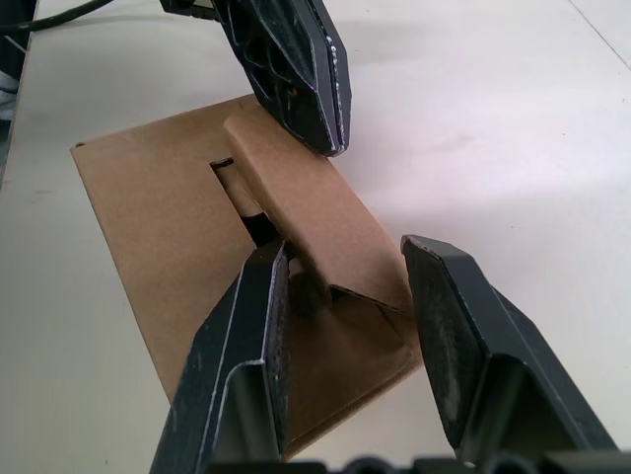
What's the camera's distance to the spot at (384, 325)?
About 9.7 centimeters
What's the camera's distance to the spot at (313, 22)?
About 10.9 centimeters
What's the camera's distance to the spot at (100, 152)?
About 12.5 centimeters
